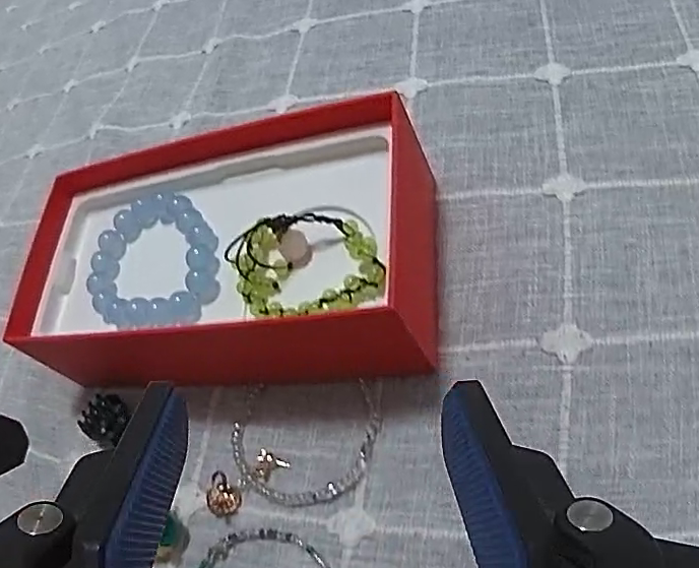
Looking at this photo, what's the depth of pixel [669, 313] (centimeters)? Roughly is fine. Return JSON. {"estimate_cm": 21}
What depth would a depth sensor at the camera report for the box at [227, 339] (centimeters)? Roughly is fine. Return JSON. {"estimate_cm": 22}
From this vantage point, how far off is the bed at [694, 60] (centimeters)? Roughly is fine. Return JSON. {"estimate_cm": 25}
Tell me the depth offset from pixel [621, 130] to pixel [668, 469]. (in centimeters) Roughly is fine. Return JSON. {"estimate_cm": -7}
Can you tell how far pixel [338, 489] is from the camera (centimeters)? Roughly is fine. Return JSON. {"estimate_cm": 22}
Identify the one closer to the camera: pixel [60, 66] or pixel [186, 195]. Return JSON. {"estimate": "pixel [186, 195]"}
